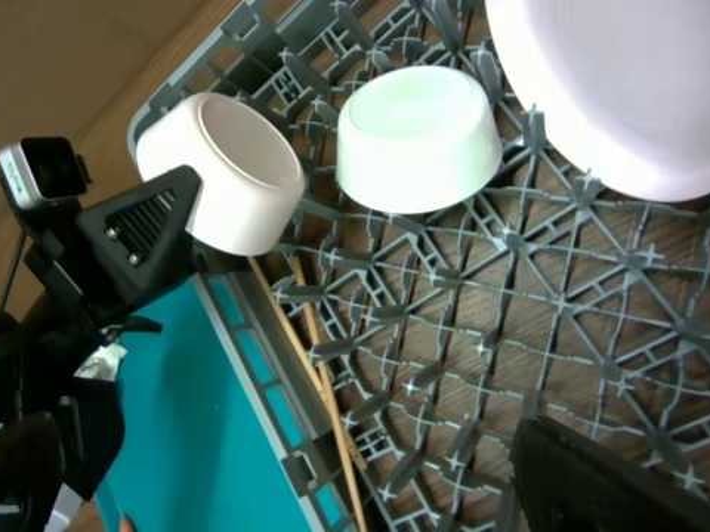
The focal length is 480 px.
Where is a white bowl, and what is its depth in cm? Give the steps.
Pixel: (417, 135)
Endpoints: (337, 140), (497, 140)
Size in pixels = 497 - 337 = 160 px
True size ≈ 10.7 cm
Depth = focal length * true size / size in pixels = 480 * 10.7 / 160 = 32.1 cm
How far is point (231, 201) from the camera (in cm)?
28.6
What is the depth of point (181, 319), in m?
0.528
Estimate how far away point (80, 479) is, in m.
0.326
